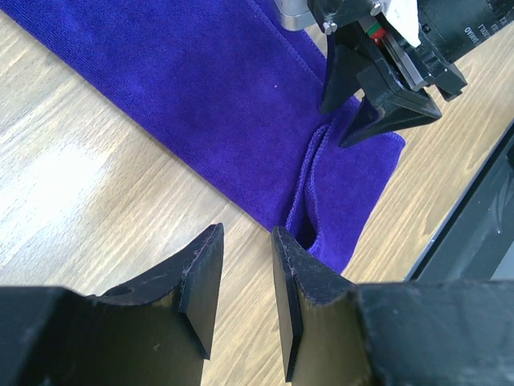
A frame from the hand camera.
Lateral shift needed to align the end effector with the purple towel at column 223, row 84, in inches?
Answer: 0.9 inches to the left.
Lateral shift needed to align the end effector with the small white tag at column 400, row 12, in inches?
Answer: 2.8 inches to the right.
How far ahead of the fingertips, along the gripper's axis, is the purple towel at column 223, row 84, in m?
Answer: 0.147 meters.
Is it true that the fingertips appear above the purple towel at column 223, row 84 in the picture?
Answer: Nope.
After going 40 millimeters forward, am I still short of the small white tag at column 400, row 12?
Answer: Yep.
